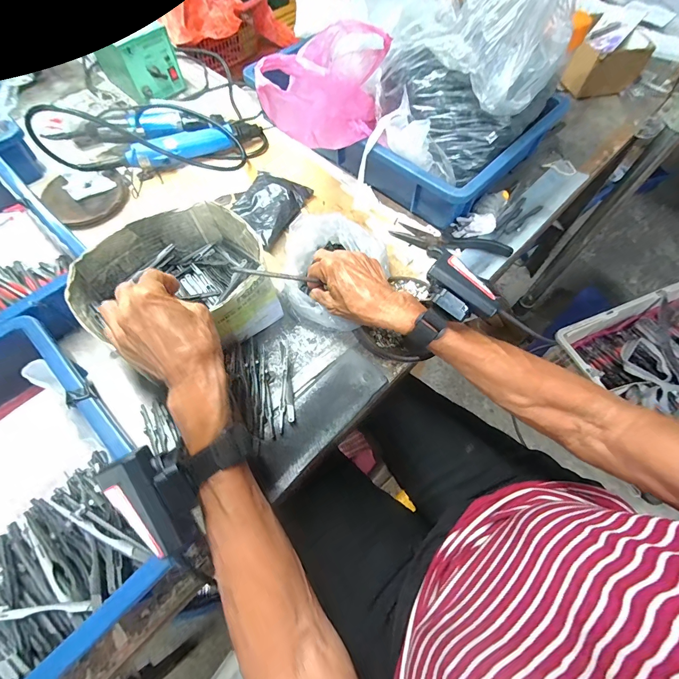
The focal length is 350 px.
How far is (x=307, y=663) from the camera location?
0.708 ft

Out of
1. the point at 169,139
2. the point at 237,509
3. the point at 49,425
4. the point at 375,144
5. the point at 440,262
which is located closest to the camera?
the point at 237,509

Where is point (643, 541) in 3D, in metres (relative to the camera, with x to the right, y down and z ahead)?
(0.200, 0.133, 0.228)

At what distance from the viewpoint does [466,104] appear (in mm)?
441

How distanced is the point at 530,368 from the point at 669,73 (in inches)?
31.77

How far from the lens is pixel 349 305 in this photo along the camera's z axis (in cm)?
33.7

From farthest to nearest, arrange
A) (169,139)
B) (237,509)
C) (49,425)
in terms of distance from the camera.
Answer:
(169,139) > (49,425) > (237,509)

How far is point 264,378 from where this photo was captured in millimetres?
376

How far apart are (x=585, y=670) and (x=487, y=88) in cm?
51.8

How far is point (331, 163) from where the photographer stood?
1.819 ft

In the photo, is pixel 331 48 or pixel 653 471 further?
pixel 331 48

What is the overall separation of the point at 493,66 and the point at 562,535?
47.1 centimetres

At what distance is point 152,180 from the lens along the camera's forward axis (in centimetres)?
53.8

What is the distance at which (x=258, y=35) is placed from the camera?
875mm

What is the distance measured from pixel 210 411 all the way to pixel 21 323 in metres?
0.247

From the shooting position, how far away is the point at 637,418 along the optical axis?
26.4 centimetres

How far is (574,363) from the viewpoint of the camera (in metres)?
0.807

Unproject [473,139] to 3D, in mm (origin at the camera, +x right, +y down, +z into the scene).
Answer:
(177, -265, 459)

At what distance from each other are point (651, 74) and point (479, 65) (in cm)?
57.5

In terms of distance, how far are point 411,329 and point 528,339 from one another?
98.7cm

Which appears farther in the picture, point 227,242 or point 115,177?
point 115,177

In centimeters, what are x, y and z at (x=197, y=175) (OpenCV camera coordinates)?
(-22.6, -26.1, 55.1)

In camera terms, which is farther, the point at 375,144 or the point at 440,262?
the point at 375,144
